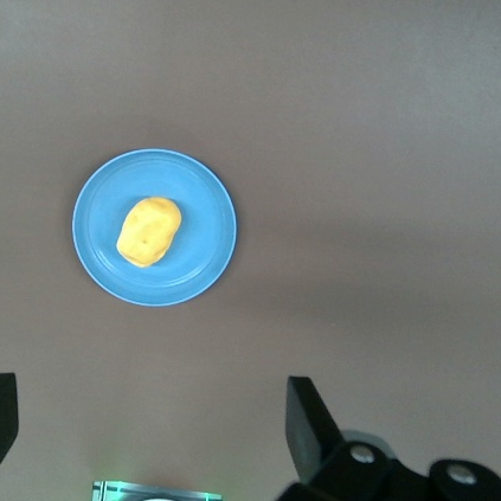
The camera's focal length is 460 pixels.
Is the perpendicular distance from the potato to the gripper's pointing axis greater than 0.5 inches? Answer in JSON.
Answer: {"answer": true}
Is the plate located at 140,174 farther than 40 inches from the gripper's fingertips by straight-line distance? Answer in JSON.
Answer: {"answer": false}
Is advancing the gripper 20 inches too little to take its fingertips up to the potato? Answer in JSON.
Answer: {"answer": false}
